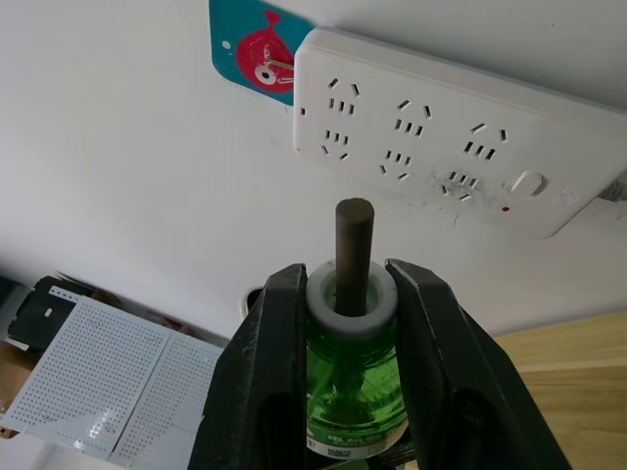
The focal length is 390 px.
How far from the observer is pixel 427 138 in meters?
0.23

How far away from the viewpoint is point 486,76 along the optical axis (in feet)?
0.61

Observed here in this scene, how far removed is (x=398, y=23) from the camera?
0.21 metres

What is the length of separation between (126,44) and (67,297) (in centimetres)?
109.9

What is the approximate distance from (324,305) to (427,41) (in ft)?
0.61

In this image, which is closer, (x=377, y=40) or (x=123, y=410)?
(x=377, y=40)

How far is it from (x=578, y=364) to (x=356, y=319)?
414 millimetres

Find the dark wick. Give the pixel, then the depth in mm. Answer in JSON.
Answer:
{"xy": [354, 245], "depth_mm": 77}

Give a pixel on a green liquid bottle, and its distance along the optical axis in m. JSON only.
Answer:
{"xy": [352, 382], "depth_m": 0.089}

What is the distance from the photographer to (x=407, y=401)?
8.2 centimetres

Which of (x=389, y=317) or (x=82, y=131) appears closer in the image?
(x=389, y=317)

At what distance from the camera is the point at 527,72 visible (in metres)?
0.20

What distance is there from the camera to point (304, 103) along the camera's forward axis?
241 millimetres

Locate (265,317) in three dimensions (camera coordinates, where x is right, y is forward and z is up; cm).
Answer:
(-0.9, 7.4, -1.6)

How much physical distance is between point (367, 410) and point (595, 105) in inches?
7.27

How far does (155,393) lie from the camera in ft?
3.71

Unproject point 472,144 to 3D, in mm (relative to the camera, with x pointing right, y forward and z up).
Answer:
(90, 216, 52)

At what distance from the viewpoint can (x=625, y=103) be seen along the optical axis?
198 mm

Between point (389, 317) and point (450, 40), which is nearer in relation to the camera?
point (389, 317)
